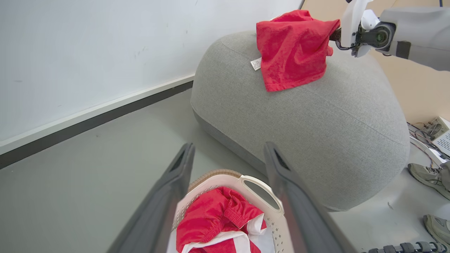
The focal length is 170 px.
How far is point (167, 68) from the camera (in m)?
0.641
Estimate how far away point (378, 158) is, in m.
0.335
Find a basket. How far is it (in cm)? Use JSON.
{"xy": [220, 177], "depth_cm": 37.9}
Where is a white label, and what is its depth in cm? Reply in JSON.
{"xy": [255, 62], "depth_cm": 40.0}
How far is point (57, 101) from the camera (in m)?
0.401
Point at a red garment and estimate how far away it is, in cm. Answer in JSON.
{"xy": [222, 218], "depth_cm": 34.1}
